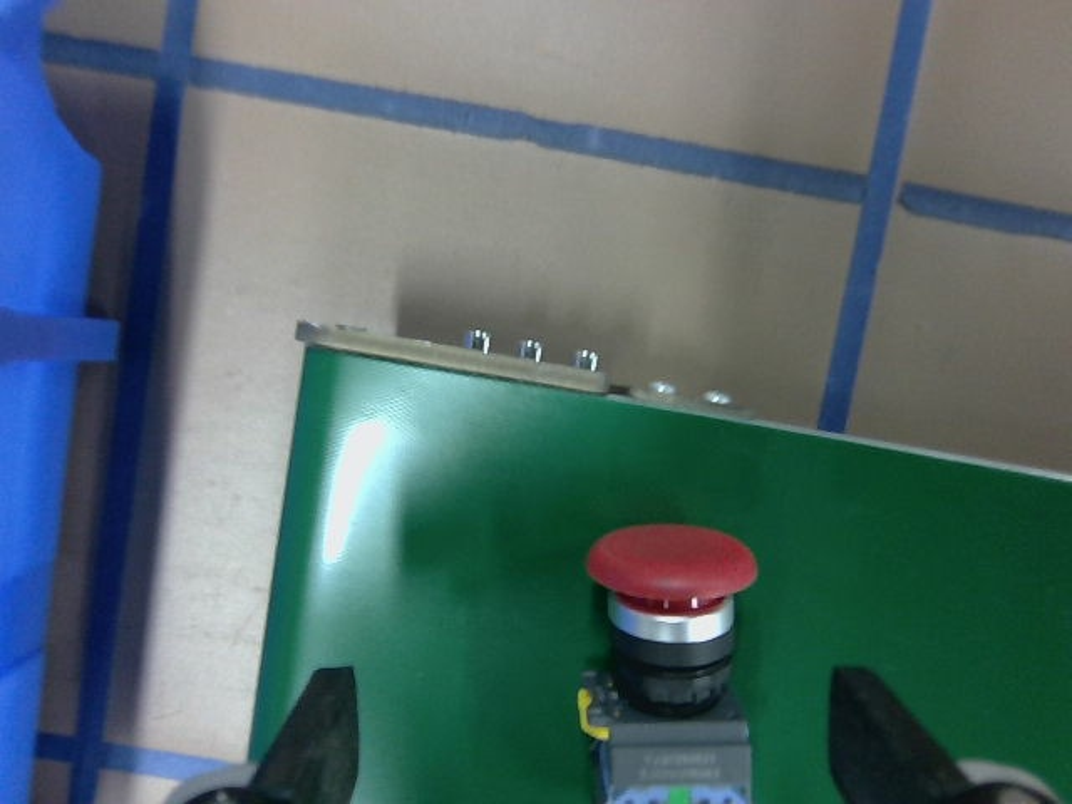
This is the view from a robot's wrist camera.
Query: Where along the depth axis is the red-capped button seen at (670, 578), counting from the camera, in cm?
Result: 18.9
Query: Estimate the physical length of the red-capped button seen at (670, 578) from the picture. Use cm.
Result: 4.3
